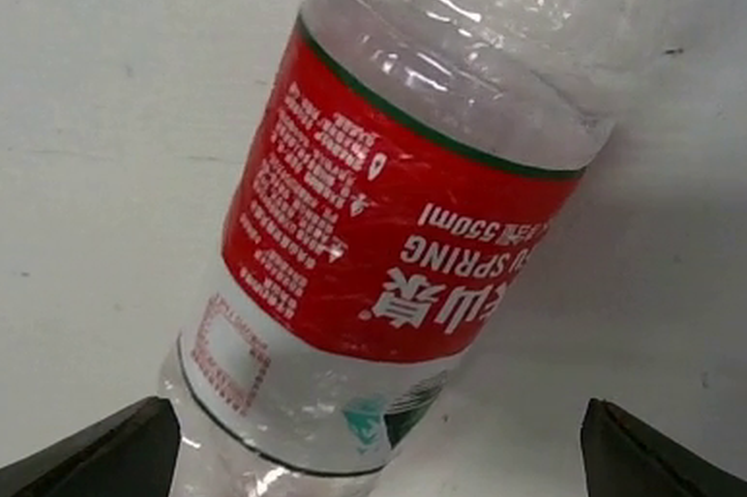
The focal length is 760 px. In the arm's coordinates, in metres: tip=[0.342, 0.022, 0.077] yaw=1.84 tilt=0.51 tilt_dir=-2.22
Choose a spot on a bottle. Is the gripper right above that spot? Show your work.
Bottle: pixel (484, 6)
Where the gripper would land: (400, 384)
Offset right in the picture ≈ 0.015 m
Offset up in the picture ≈ 0.074 m
Picture right, in the arm's axes = (cos(yaw), sin(yaw)) = (cos(1.84), sin(1.84)) = (-0.266, 0.964)
Picture up, in the arm's axes = (-sin(yaw), cos(yaw)) = (-0.964, -0.266)
Move = offset right × picture right + offset up × picture up = 0.015 × (-0.266, 0.964) + 0.074 × (-0.964, -0.266) = (-0.075, -0.005) m
Goal = tip + move = (0.342, 0.022) + (-0.075, -0.005) = (0.267, 0.017) m
Length of the move = √((-0.075)² + (-0.005)²) = 0.075 m
Lined up (within 0.02 m)? 0.075 ≥ 0.02, so no
